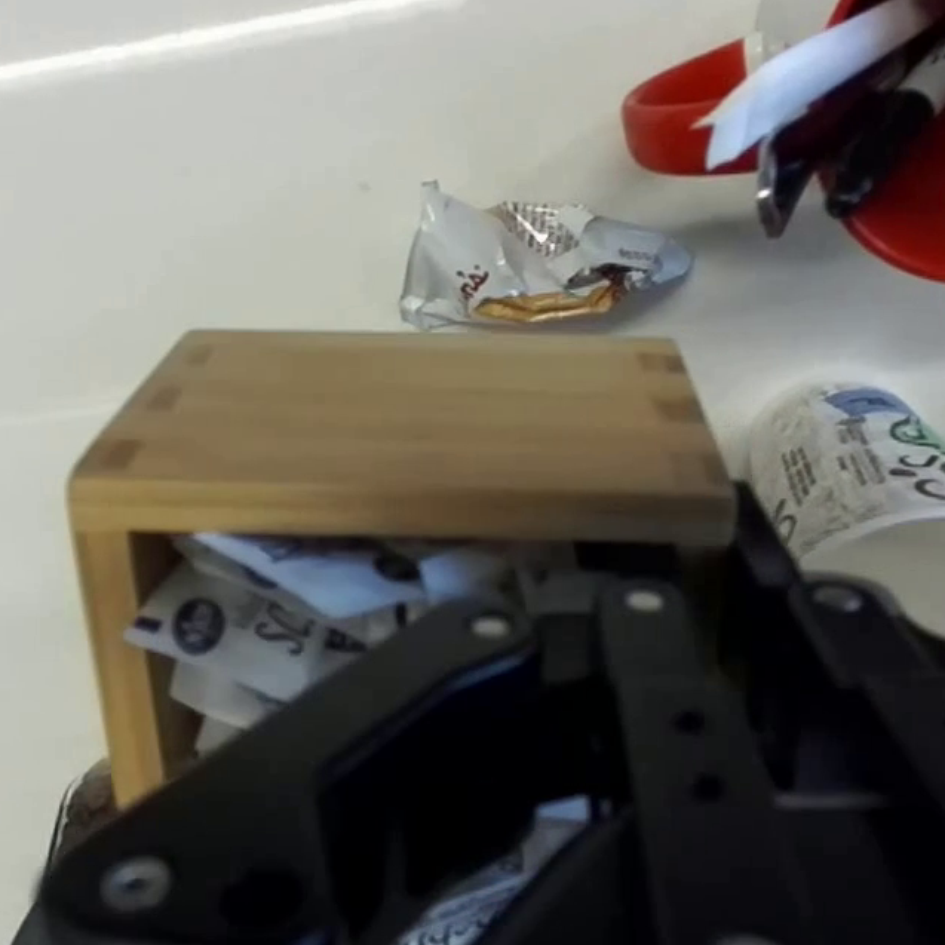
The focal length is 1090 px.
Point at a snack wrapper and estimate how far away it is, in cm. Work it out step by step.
Position in the image: (522, 263)
Edge pixels: (409, 253), (644, 289)
Span in pixels = √((644 - 409)² + (289 - 253)²) = 238 px
Actual span ≈ 7.4 cm
Distance = focal length × actual span / span in pixels = 1090 × 7.4 / 238 = 33.9 cm
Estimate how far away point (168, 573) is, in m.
0.16
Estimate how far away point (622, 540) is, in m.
0.15
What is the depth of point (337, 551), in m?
0.16
